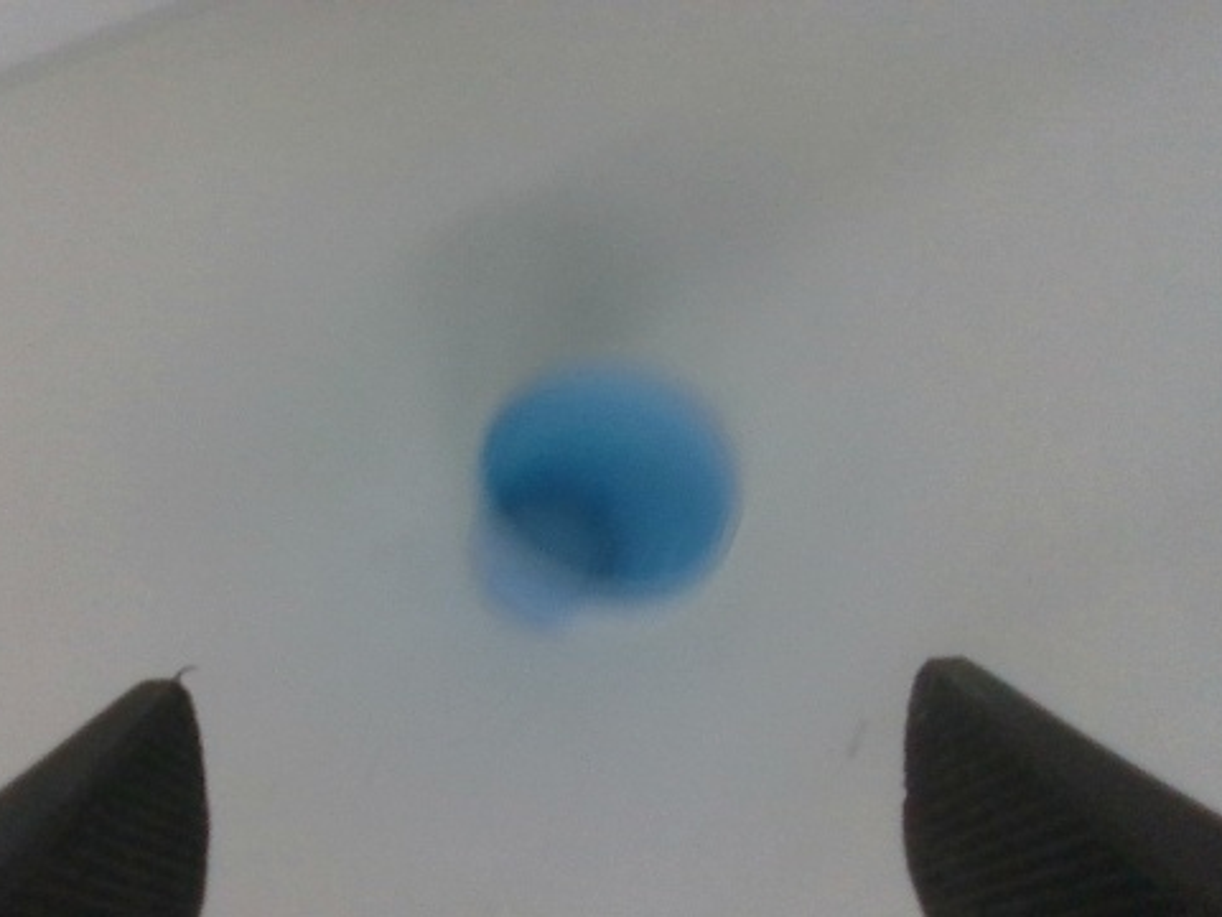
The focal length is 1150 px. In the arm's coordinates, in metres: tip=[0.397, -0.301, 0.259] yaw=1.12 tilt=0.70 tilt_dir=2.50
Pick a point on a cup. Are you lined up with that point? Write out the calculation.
Cup: at (607, 490)
Going straight down, the gripper lands at: (427, 798)
Error right in the image: about 0.061 m
Error up in the image: about 0.096 m
Image right, in the arm's axes = (cos(yaw), sin(yaw)) = (cos(1.12), sin(1.12)) = (0.436, 0.900)
Image up, in the arm's axes = (-sin(yaw), cos(yaw)) = (-0.900, 0.436)
Move = error right * image right + error up * image up = 0.061 * (0.436, 0.900) + 0.096 * (-0.900, 0.436) = (-0.060, 0.097) m
Target = tip + move = (0.397, -0.301) + (-0.060, 0.097) = (0.337, -0.204) m
Distance to move = sqrt((-0.060)^2 + 0.097^2) = 0.114 m
Lined up (within 0.02 m)? 0.114 >= 0.02, so no
